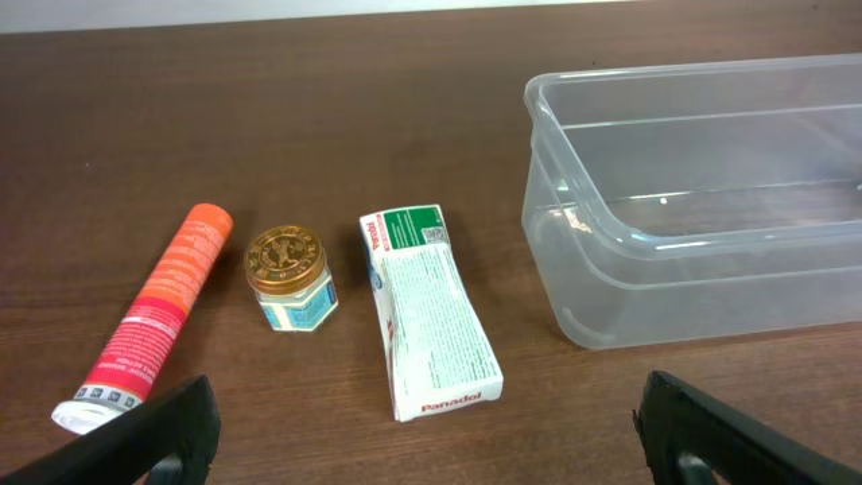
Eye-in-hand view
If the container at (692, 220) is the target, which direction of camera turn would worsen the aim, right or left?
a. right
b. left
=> b
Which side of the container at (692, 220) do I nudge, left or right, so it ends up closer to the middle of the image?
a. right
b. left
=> a
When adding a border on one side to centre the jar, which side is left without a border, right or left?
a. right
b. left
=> a
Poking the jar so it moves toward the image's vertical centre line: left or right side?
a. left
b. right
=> a
